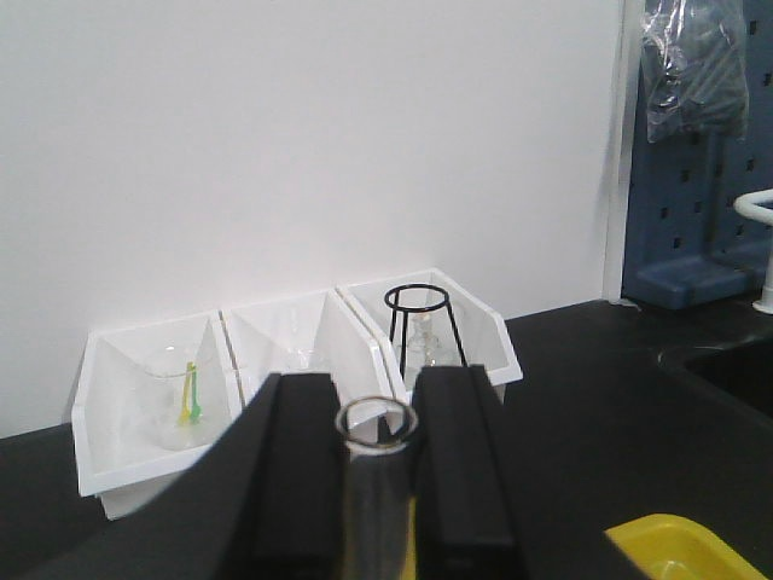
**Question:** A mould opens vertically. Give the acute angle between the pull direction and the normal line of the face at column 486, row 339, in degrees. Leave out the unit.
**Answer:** 82

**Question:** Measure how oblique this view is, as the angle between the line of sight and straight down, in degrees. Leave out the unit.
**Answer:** 68

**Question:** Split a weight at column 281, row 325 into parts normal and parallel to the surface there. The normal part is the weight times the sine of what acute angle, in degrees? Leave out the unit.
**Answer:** 4

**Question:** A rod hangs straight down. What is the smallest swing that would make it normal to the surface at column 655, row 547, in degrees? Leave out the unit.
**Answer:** 71

